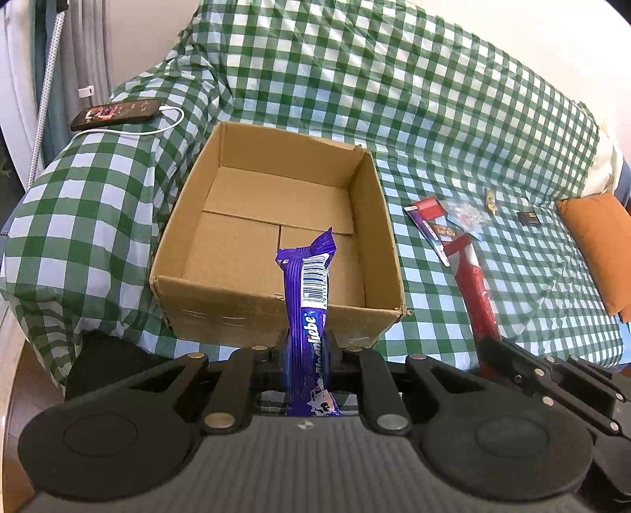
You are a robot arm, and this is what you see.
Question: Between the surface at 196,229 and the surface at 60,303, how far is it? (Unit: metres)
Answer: 0.251 m

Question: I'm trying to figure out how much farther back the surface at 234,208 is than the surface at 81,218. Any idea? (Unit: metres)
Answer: 0.221 m

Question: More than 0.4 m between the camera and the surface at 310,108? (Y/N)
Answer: Y

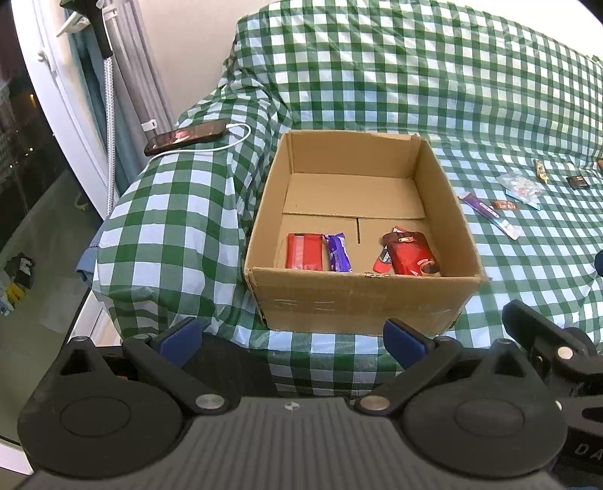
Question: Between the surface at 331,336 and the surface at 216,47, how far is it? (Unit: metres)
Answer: 0.980 m

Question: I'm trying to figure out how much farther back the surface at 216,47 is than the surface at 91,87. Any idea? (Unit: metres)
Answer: 0.170 m

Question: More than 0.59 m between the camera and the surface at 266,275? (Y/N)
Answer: N

